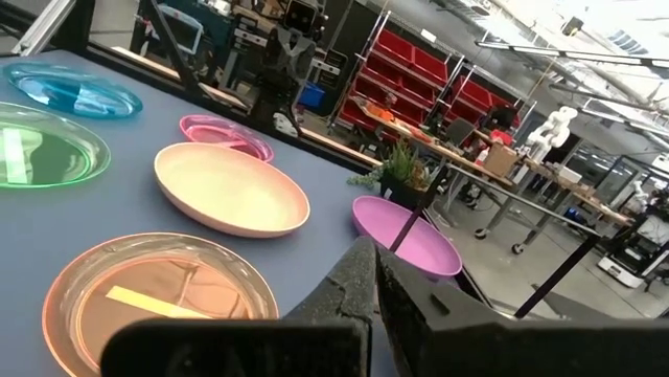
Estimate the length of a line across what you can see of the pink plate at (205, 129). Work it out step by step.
Actual span ≈ 15.6 cm
Edges: (180, 121), (270, 147)
Span in the image = sqrt((270 - 180)^2 + (147 - 121)^2) = 94 px
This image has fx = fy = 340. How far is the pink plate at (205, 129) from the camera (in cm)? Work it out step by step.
Depth = focal length * actual span / span in the image = 340 * 15.6 / 94 = 56.4 cm
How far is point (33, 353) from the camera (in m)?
0.192
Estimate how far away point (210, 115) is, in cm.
66.3
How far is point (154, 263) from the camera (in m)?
0.285
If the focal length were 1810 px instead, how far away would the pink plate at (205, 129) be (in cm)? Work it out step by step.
Depth = focal length * actual span / span in the image = 1810 * 15.6 / 94 = 300.4 cm
